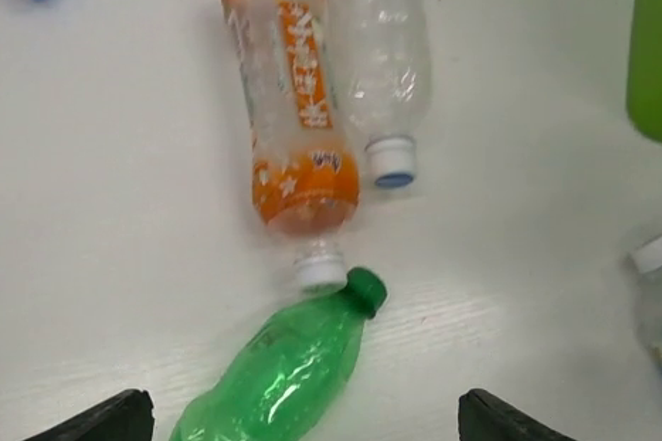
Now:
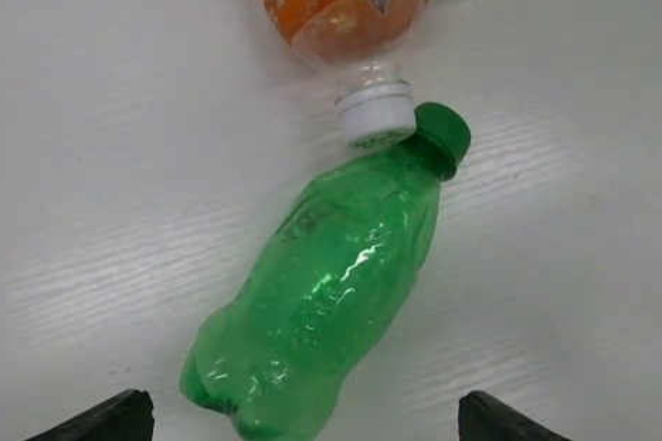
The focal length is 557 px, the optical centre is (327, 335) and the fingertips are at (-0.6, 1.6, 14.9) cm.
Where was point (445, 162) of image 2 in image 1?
[367, 307]
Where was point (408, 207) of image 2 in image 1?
[339, 334]
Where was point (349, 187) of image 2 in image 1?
[299, 318]
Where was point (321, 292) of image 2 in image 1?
[275, 386]
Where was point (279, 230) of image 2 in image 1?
[248, 344]
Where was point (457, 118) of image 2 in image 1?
[376, 279]
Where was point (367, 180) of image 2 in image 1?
[312, 314]
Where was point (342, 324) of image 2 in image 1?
[287, 409]
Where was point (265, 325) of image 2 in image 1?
[233, 406]
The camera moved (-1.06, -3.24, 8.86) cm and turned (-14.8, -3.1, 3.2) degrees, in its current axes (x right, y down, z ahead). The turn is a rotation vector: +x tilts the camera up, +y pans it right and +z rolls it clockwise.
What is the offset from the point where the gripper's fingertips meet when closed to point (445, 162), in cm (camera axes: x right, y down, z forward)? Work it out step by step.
Match in image 1: (367, 307)
Lens distortion: small
With the camera's turn undone = (367, 307) rotated by (14.8, 3.1, -3.2) degrees = (394, 154)
Parallax in x = 394 - 445 = -51 px
Pixels from centre = 394 - 327 = 67 px
Depth = (focal length · move right - pixels from centre · move ahead) / parallax = (557 · (-1.06) - 67 · 8.86) / (-51) = (-590.42 - 593.62) / (-51) = -1184.04 / (-51) = 23.2 cm
Right of the camera = (x - centre x) · depth / focal length = (445 - 327) · 23.2 / 557 = 4.9 cm
Down from the camera = (y - centre y) · depth / focal length = (162 - 335) · 23.2 / 557 = -7.2 cm
From the fingertips = (right, down, depth) - fingertips = (4.9, -7.2, 23.2) - (-0.6, 1.6, 14.9) = (5.5, -8.8, 8.3) cm
Is that point where the fingertips would close? no
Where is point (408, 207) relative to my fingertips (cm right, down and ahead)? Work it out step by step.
Match in image 1: (339, 334)
Lens distortion: small
With the camera's turn undone = (339, 334) rotated by (14.8, 3.1, -3.2) degrees = (366, 185)
Parallax in x = 366 - 408 = -42 px
Pixels from centre = 366 - 327 = 39 px
Depth = (focal length · move right - pixels from centre · move ahead) / parallax = (557 · (-1.06) - 39 · 8.86) / (-42) = (-590.42 - 345.54) / (-42) = -935.96 / (-42) = 22.3 cm
Right of the camera = (x - centre x) · depth / focal length = (408 - 327) · 22.3 / 557 = 3.2 cm
Down from the camera = (y - centre y) · depth / focal length = (207 - 335) · 22.3 / 557 = -5.1 cm
From the fingertips = (right, down, depth) - fingertips = (3.2, -5.1, 22.3) - (-0.6, 1.6, 14.9) = (3.8, -6.7, 7.4) cm
Is that point where the fingertips would close? no
